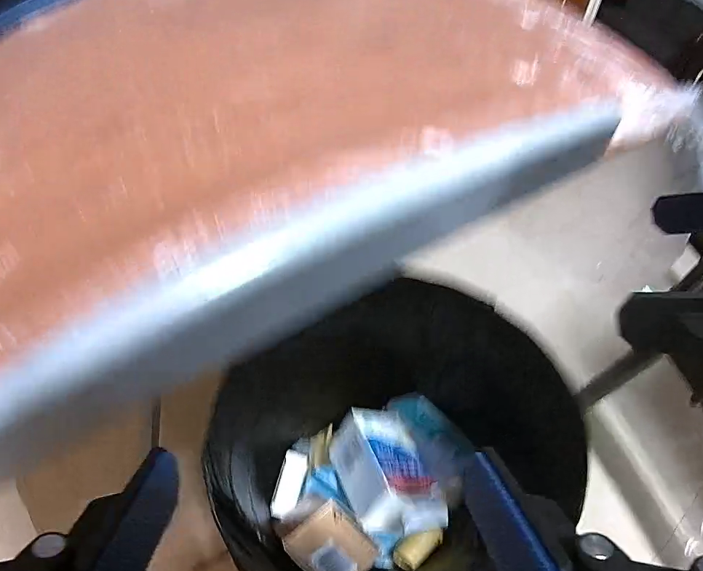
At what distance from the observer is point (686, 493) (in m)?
0.83

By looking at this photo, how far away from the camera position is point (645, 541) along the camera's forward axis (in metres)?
0.81

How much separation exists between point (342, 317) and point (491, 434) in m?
0.14

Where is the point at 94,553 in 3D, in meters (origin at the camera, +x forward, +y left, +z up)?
(0.062, 0.048, -0.048)

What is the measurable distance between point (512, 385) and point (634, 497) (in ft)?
3.12

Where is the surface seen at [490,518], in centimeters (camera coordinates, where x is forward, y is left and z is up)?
(9.1, -3.4, -5.4)

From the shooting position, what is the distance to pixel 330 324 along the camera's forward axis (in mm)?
334

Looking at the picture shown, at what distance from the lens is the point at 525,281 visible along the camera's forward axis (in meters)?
1.03

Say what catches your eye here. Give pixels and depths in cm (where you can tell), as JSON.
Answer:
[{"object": "reddish-brown table", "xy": [150, 162]}, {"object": "black trash bin", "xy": [528, 380], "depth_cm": 26.1}]

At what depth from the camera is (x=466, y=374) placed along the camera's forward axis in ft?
1.02

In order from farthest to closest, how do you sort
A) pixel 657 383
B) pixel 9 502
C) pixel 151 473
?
1. pixel 657 383
2. pixel 9 502
3. pixel 151 473

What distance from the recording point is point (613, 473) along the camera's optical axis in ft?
2.95

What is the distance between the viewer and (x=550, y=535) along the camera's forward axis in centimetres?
7.3

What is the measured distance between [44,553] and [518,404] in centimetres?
27.2

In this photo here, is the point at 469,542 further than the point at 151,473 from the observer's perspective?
Yes

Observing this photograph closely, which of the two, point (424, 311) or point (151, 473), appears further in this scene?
point (424, 311)

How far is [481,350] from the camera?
0.956ft

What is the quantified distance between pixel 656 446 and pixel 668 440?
0.178ft
